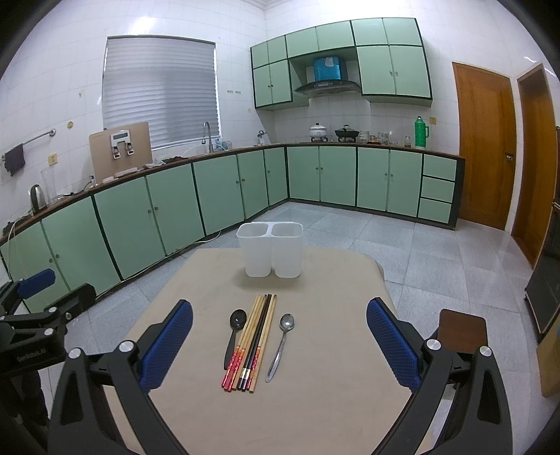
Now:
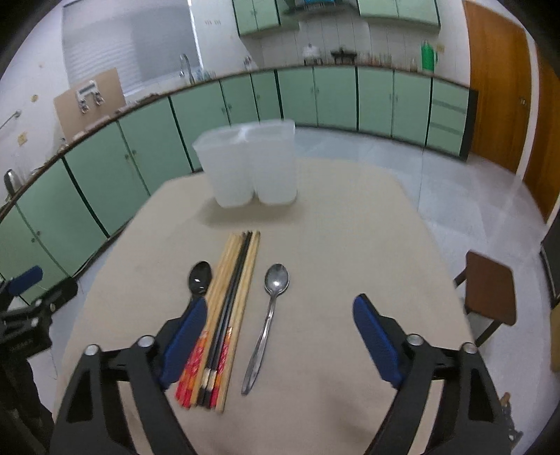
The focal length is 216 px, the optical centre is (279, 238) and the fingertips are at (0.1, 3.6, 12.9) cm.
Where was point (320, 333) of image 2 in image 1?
[313, 351]
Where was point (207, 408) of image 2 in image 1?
[243, 390]
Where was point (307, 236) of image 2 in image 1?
[306, 299]
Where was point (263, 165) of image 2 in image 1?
[281, 252]
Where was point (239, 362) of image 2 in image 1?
[264, 365]
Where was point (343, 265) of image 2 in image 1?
[329, 316]
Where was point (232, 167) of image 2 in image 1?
[261, 251]
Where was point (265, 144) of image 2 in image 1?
[284, 239]
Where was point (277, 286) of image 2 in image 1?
[287, 325]
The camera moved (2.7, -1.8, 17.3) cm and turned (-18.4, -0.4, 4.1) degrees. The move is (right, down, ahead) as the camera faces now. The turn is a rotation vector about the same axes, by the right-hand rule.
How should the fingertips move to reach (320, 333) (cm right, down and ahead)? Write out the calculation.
In image 1: (313, 351)
Lens distortion: too large to triangulate
Depth ≈ 18.5 cm
Right of the camera ≈ 3.8 cm
Down from the camera ≈ 8.8 cm
Offset = (right, down, depth) − fingertips = (3.8, 8.8, 18.5) − (0.1, 3.6, 12.9) = (3.7, 5.2, 5.6) cm
If I closed now, would that point be between the fingertips? no
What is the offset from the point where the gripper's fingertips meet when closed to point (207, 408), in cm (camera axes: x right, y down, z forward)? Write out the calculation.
In image 1: (243, 390)
Lens distortion: noticeable, but triangulation still works here
Without the rotation = (243, 390) rotated by (18.4, 0.4, -4.1) degrees = (257, 305)
Disparity in y = 305 − 408 = -103 px
Pixels from centre = 305 − 238 = 67 px
Depth = (focal length × move down − pixels from centre × move ahead) / disparity = (216 × (-1.8) − 67 × 17.3) / (-103) = (-388.8 − 1159.1) / (-103) = -1547.9 / (-103) = 15.0 cm
Right of the camera ≈ -7.0 cm
Down from the camera ≈ 16.3 cm
Offset = (right, down, depth) − fingertips = (-7.0, 16.3, 15.0) − (0.1, 3.6, 12.9) = (-7.1, 12.7, 2.1) cm
If I closed now, would that point be between the fingertips? no
